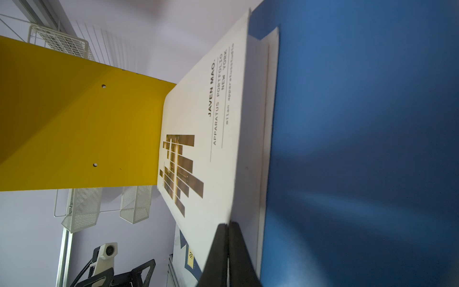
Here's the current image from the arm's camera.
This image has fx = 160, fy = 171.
How far do I need to slide sideways to line up with the large white book at (215, 129) (millimetres)? A rough figure will do. Answer: Roughly 7 mm left.
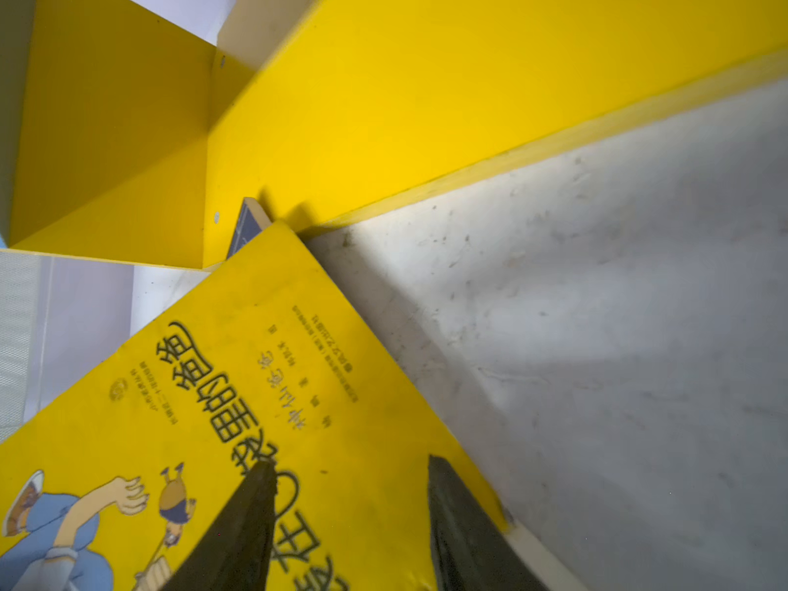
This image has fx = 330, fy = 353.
How far do I need to slide sideways to line up with the yellow book at (258, 372) (millimetres)? A rough figure will do. Answer: Roughly 35 mm left.
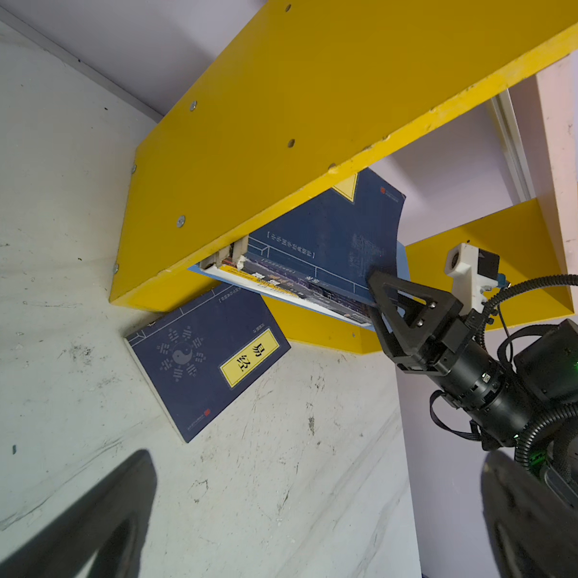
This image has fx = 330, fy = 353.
How far do I need to slide sideways to line up with the navy book at (203, 352) (millimetres)? A rough figure will do. Answer: Roughly 144 mm left.
